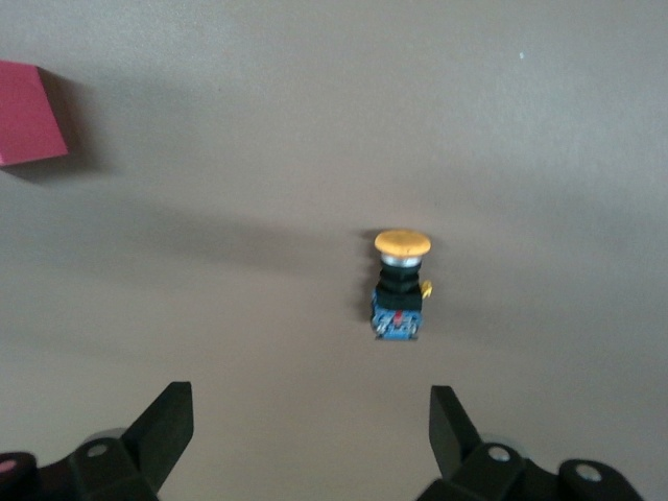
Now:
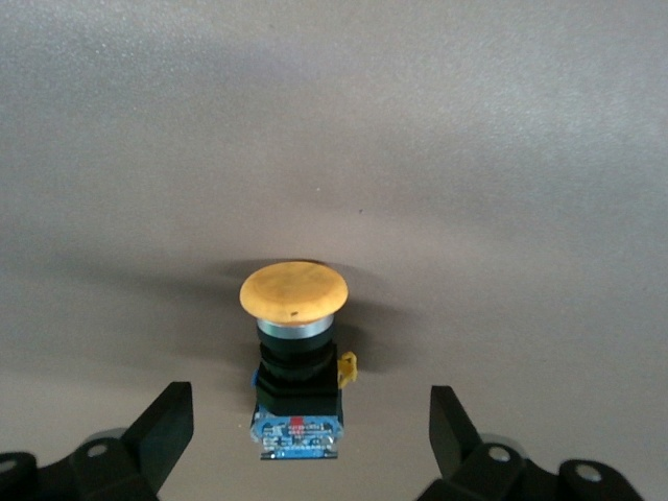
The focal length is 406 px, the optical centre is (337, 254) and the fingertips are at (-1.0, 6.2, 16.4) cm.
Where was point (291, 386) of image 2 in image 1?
[395, 293]
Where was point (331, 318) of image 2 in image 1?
[419, 259]
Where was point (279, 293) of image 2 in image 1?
[392, 242]
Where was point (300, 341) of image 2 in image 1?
[402, 268]
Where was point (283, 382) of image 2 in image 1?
[391, 291]
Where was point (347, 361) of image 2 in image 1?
[426, 284]
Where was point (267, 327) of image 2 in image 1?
[385, 259]
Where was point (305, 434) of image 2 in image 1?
[401, 324]
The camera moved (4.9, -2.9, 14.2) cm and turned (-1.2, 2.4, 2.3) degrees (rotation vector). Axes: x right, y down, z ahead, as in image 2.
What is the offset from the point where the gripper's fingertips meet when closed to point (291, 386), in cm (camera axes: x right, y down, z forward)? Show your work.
In image 1: (395, 293)
Lens distortion: small
Corrected for the turn = (395, 293) rotated by (1.2, -2.4, -2.3) degrees = (379, 282)
Shift in y = 282 − 386 = -104 px
Pixels from centre = 282 − 254 = 28 px
Depth = (focal length × move down − pixels from centre × move ahead) / shift = (406 × (-2.9) − 28 × 14.2) / (-104) = (-1177.4 − 397.6) / (-104) = -1575 / (-104) = 15.1 cm
Right of the camera = (x − centre x) × depth / focal length = (291 − 337) × 15.1 / 406 = -1.7 cm
Down from the camera = (y − centre y) × depth / focal length = (386 − 254) × 15.1 / 406 = 4.9 cm
From the fingertips = (right, down, depth) − fingertips = (-1.7, 4.9, 15.1) − (-1.0, 6.2, 16.4) = (-0.7, -1.3, -1.3) cm
Between the fingers? maybe
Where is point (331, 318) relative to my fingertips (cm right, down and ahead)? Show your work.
In image 1: (419, 259)
Lens distortion: small
Corrected for the turn = (419, 259) rotated by (1.2, -2.4, -2.3) degrees = (401, 248)
Shift in x = 401 − 331 = 70 px
Pixels from centre = 401 − 337 = 64 px
Depth = (focal length × move right − pixels from centre × move ahead) / shift = (406 × 4.9 − 64 × 14.2) / 70 = (1989.4 − 908.8) / 70 = 1080.6 / 70 = 15.4 cm
Right of the camera = (x − centre x) × depth / focal length = (331 − 337) × 15.4 / 406 = -0.2 cm
Down from the camera = (y − centre y) × depth / focal length = (318 − 254) × 15.4 / 406 = 2.4 cm
From the fingertips = (right, down, depth) − fingertips = (-0.2, 2.4, 15.4) − (-1.0, 6.2, 16.4) = (0.8, -3.8, -1.0) cm
Between the fingers? no
